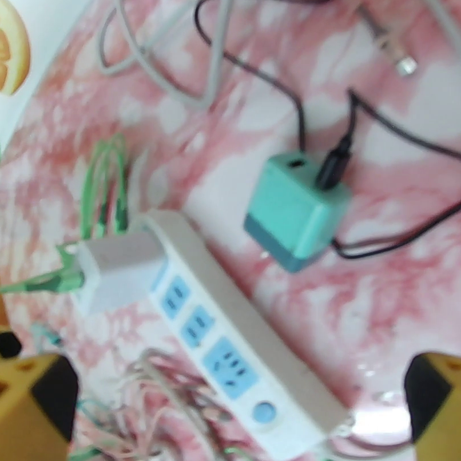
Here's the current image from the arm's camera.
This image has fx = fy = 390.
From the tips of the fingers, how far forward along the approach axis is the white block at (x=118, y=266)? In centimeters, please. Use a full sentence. The along-axis distance from the fingertips to the white block at (x=118, y=266) works out to 11.2 cm.
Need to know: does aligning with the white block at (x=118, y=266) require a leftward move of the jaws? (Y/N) Y
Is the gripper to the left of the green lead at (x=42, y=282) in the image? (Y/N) N
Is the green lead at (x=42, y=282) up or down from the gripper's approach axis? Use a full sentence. In the gripper frame, the vertical direction toward the green lead at (x=42, y=282) is down.
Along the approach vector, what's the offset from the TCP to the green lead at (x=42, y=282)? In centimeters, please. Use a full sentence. Along the tool axis, the green lead at (x=42, y=282) sits beyond the tool tip by 9.5 cm.
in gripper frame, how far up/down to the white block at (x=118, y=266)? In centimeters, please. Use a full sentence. The up/down offset of the white block at (x=118, y=266) from the tool axis, in the gripper's own frame, is 4.5 cm down.
